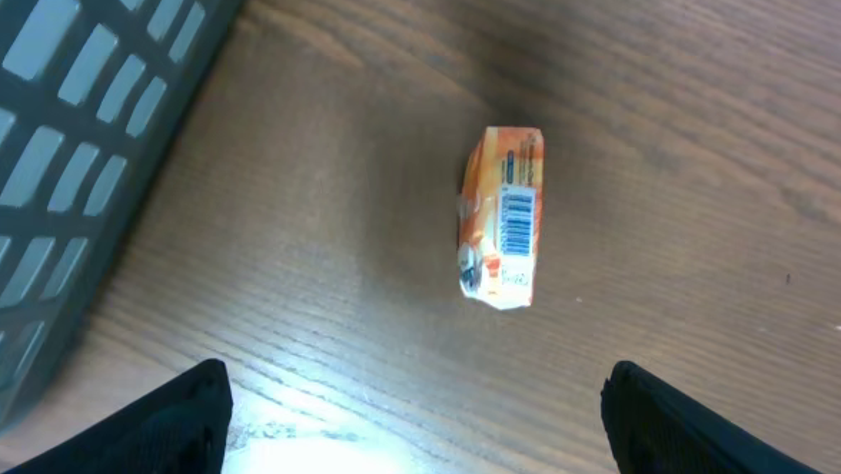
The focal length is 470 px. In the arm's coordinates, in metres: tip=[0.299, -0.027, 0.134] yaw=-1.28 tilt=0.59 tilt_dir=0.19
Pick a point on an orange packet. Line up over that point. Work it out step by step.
Orange packet: pixel (504, 215)
Where the gripper would land: (390, 324)
Gap right in the image ≈ 0.045 m
Gap up in the image ≈ 0.049 m
Image right, in the arm's axes = (cos(yaw), sin(yaw)) = (cos(-1.28), sin(-1.28)) = (0.287, -0.958)
Image up, in the arm's axes = (-sin(yaw), cos(yaw)) = (0.958, 0.287)
Move = gap right × image right + gap up × image up = 0.045 × (0.287, -0.958) + 0.049 × (0.958, 0.287) = (0.060, -0.029) m
Target = tip + move = (0.299, -0.027) + (0.060, -0.029) = (0.359, -0.056) m
Length of the move = √(0.060² + (-0.029)²) = 0.067 m
Already lined up (within 0.02 m)? 0.067 ≥ 0.02, so no
